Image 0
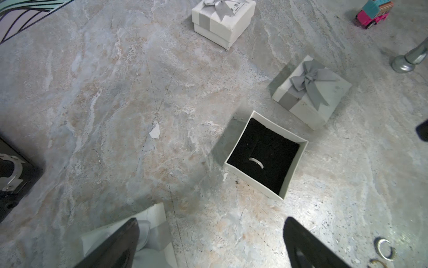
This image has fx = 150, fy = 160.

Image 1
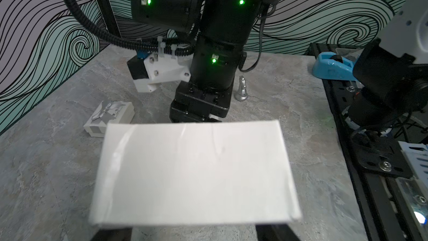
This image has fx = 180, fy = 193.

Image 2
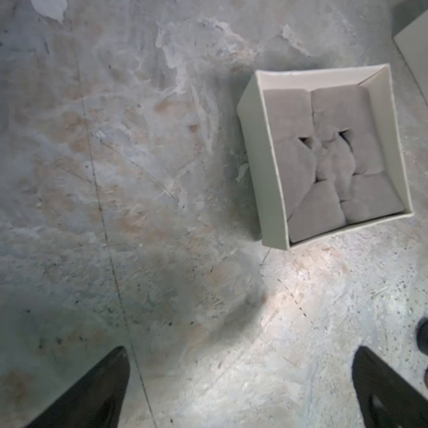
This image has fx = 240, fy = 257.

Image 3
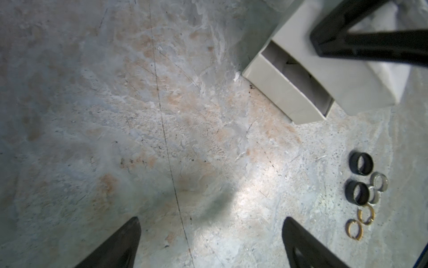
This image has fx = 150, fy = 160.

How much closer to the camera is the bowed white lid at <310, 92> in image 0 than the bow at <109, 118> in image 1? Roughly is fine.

17 cm.

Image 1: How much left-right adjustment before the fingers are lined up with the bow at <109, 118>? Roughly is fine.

Left by 17 cm.

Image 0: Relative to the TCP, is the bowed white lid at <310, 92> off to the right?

Yes.

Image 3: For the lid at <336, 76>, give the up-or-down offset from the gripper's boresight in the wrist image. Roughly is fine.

Up by 8 cm.

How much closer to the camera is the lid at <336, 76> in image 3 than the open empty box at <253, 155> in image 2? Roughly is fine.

3 cm.

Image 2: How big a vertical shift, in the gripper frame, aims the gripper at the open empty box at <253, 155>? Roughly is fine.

Up by 6 cm.

